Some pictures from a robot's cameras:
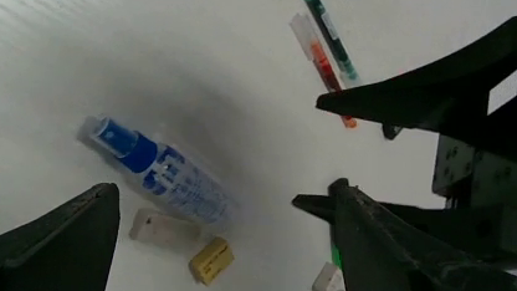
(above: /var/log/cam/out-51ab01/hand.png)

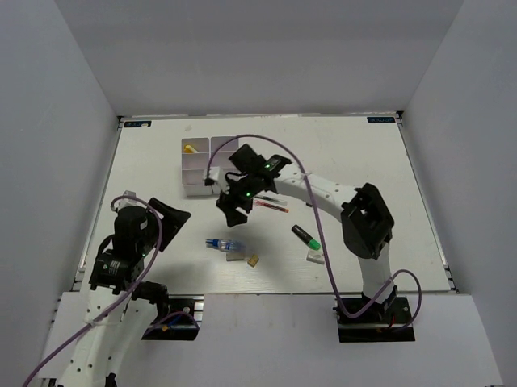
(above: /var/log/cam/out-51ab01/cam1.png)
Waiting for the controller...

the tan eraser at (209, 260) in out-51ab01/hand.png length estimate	3.8 cm
